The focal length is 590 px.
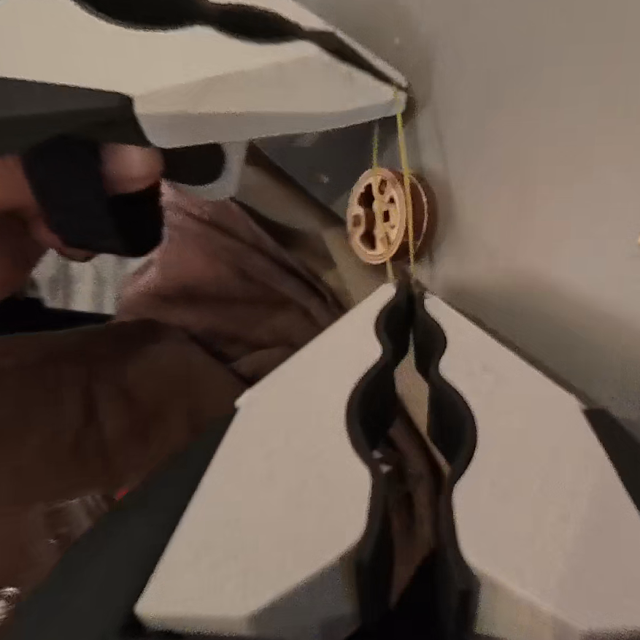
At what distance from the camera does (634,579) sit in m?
0.061

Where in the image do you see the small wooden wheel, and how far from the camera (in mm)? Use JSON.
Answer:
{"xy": [389, 217], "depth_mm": 160}

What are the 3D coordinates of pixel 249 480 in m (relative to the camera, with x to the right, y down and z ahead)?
(-0.009, 0.023, 0.084)

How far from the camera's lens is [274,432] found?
0.304 feet

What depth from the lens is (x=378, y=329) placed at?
11.5 cm

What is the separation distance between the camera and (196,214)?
0.966 ft

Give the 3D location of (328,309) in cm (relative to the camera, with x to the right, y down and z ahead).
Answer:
(0.6, -0.3, 22.7)

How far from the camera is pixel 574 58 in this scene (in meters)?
0.119

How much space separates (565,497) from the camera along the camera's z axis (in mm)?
73

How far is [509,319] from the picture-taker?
0.449 feet

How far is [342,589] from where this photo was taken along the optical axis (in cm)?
6.8
